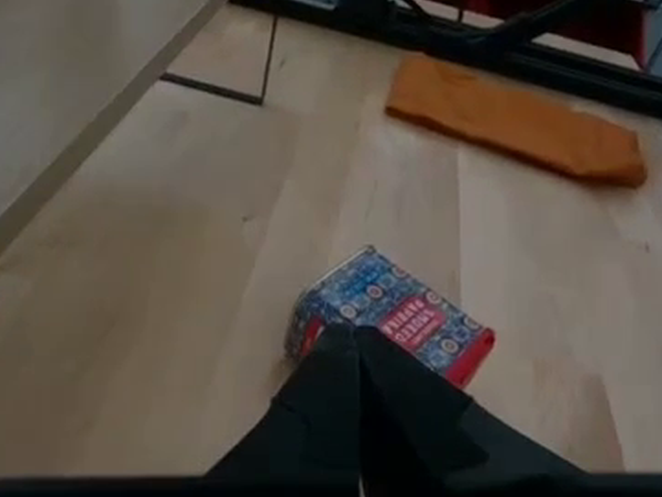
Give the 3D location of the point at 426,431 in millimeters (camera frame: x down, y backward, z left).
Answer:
(21, -68, -11)

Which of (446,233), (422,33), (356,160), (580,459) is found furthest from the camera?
(422,33)

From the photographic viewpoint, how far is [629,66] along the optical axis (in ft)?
2.36

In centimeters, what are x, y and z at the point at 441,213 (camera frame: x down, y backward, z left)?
(-2.5, -43.6, -7.9)

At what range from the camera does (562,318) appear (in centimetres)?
38.2

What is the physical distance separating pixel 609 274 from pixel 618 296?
0.02m

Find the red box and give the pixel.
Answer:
(393, 320)

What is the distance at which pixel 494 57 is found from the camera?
638mm

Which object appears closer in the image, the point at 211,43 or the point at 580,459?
the point at 580,459

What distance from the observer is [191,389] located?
282 millimetres

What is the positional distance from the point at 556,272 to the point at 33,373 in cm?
33.2

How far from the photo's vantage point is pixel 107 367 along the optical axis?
11.05 inches

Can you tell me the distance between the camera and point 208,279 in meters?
0.34

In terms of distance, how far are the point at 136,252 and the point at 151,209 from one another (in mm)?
40

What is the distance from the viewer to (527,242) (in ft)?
1.42

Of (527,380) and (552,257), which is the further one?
(552,257)

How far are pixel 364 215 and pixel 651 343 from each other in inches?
7.93

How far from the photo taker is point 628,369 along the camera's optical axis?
36.2cm
